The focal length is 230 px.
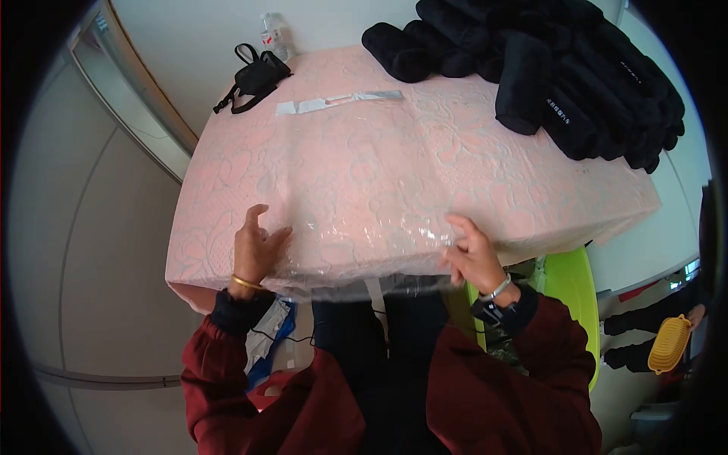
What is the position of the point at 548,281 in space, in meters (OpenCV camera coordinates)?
(0.834, 0.197, 0.781)

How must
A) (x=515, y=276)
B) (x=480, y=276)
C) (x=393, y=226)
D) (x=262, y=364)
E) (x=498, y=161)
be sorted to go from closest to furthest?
1. (x=480, y=276)
2. (x=393, y=226)
3. (x=498, y=161)
4. (x=515, y=276)
5. (x=262, y=364)

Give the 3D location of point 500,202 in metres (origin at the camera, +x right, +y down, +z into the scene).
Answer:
(0.255, -0.065, 0.372)

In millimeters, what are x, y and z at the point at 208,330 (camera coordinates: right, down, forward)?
(-212, 127, 250)

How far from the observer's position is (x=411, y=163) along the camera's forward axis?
1.346 ft

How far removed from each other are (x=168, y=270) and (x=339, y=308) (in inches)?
16.56

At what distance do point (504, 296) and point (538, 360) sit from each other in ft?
0.413

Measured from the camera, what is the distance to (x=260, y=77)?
560mm

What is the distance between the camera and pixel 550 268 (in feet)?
2.572

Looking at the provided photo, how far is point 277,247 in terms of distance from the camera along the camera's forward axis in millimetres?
343

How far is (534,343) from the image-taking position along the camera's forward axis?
243 mm

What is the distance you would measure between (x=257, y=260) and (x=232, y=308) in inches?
3.08

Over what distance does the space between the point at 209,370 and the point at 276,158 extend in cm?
41.0

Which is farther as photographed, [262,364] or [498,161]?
[262,364]

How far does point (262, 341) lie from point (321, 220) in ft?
2.737

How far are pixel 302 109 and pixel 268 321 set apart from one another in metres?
0.887

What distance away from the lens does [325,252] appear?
362 millimetres

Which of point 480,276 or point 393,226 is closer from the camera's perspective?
point 480,276

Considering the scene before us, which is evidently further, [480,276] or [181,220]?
[181,220]

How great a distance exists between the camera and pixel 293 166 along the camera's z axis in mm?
431

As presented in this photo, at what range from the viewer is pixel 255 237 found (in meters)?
0.310

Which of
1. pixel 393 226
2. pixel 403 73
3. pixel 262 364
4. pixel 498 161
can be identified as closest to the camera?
pixel 393 226

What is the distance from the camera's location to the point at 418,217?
0.374 m
